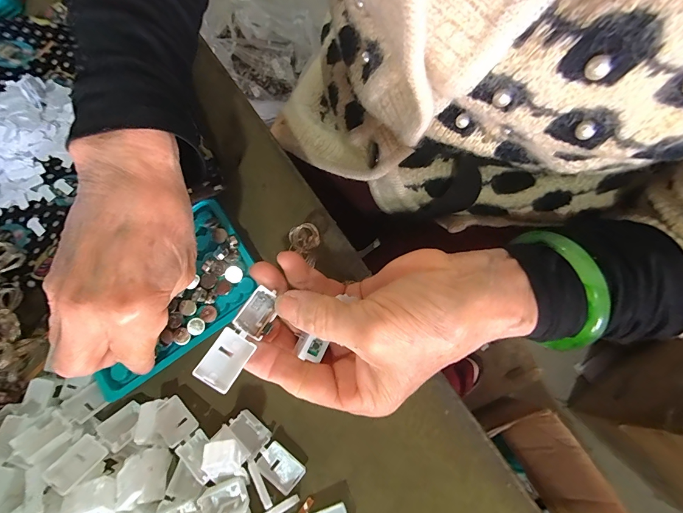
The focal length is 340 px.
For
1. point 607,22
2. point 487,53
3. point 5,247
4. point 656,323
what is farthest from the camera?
point 5,247

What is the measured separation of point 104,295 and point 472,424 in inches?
8.89

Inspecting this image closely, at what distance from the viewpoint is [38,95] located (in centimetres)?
29.0

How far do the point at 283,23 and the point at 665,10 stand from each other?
1075 millimetres

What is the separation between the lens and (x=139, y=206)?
6.82 inches

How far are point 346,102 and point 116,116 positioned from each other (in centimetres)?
19.2

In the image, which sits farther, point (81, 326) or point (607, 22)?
point (81, 326)

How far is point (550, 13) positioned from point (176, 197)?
0.188m

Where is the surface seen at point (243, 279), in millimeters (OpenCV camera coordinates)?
(-70, 17, 246)

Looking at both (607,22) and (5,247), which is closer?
(607,22)

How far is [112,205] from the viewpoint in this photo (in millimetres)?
171

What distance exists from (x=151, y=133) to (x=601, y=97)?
0.208m

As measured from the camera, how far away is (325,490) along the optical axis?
0.219 meters

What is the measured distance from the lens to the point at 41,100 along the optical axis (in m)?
0.292

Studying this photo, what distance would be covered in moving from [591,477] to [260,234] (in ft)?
2.203

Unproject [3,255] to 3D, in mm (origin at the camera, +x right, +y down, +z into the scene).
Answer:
(-259, -1, 264)

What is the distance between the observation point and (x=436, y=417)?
0.225 metres

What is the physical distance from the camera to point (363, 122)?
0.981ft

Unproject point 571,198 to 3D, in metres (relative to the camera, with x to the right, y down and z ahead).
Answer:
(0.181, -0.045, 0.271)

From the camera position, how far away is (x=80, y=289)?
0.533 feet

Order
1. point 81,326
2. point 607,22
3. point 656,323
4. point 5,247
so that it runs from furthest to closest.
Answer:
point 5,247 → point 656,323 → point 81,326 → point 607,22

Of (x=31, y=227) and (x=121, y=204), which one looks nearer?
(x=121, y=204)

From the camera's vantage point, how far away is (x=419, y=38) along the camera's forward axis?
138 millimetres
